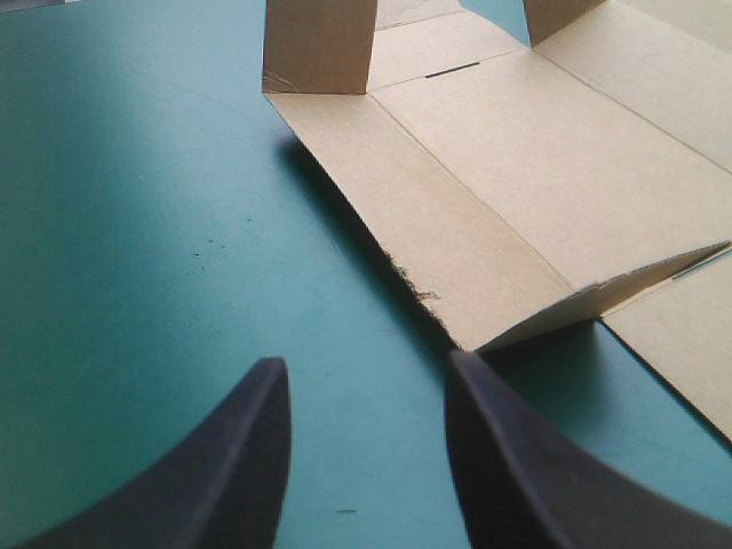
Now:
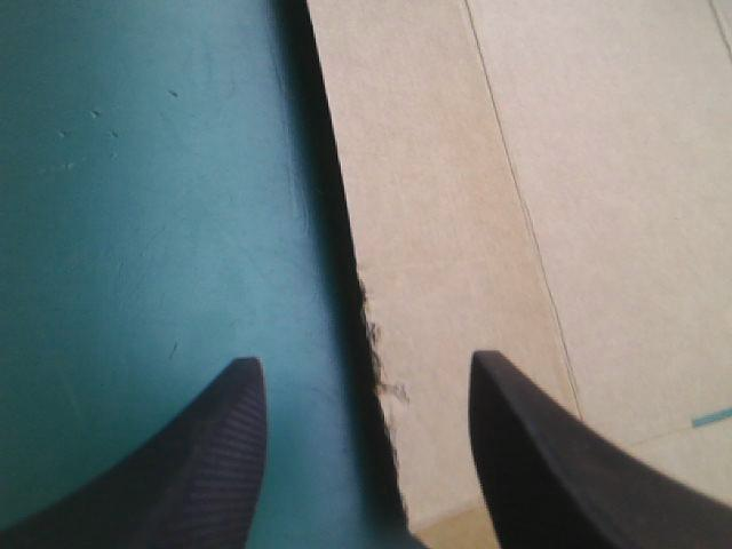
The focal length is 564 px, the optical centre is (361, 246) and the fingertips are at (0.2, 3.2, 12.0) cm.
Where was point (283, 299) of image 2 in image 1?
[347, 291]
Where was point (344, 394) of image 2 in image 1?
[407, 326]
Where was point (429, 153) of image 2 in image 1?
[404, 188]
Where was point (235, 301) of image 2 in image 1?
[319, 300]
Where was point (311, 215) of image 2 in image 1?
[348, 247]
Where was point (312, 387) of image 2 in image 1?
[384, 329]
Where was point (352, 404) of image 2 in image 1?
[410, 323]
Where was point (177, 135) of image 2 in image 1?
[258, 236]
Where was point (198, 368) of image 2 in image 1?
[309, 338]
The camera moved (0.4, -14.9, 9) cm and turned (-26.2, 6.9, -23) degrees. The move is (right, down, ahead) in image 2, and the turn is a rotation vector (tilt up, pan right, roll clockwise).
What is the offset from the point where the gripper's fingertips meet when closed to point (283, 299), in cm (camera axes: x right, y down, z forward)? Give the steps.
In image 1: (347, 291)
Lens distortion: small
With the camera's turn undone = (347, 291) rotated by (26.2, -6.9, 23) degrees = (313, 4)
Disparity in y = 4 - 299 = -295 px
Pixels from centre = 4 - 246 = -242 px
Depth = (focal length · move down - pixels from centre · move ahead) / disparity = (564 · (-14.9) - (-242) · 9) / (-295) = (-8403.6 - (-2178)) / (-295) = -6225.6 / (-295) = 21.1 cm
Right of the camera = (x - centre x) · depth / focal length = (283 - 361) · 21.1 / 564 = -2.9 cm
Down from the camera = (y - centre y) · depth / focal length = (299 - 246) · 21.1 / 564 = 2.0 cm
Offset = (right, down, depth) - fingertips = (-2.9, 2.0, 21.1) - (0.2, 3.2, 12.0) = (-3.1, -1.2, 9.1) cm
Between the fingers? no
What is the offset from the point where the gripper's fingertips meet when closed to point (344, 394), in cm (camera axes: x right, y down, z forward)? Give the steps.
In image 1: (407, 326)
Lens distortion: small
With the camera's turn undone = (407, 326) rotated by (26.2, -6.9, 23) degrees = (357, 67)
Disparity in y = 67 - 394 = -327 px
Pixels from centre = 67 - 246 = -179 px
Depth = (focal length · move down - pixels from centre · move ahead) / disparity = (564 · (-14.9) - (-179) · 9) / (-327) = (-8403.6 - (-1611)) / (-327) = -6792.6 / (-327) = 20.8 cm
Right of the camera = (x - centre x) · depth / focal length = (344 - 361) · 20.8 / 564 = -0.6 cm
Down from the camera = (y - centre y) · depth / focal length = (394 - 246) · 20.8 / 564 = 5.5 cm
Offset = (right, down, depth) - fingertips = (-0.6, 5.5, 20.8) - (0.2, 3.2, 12.0) = (-0.8, 2.3, 8.8) cm
Between the fingers? no
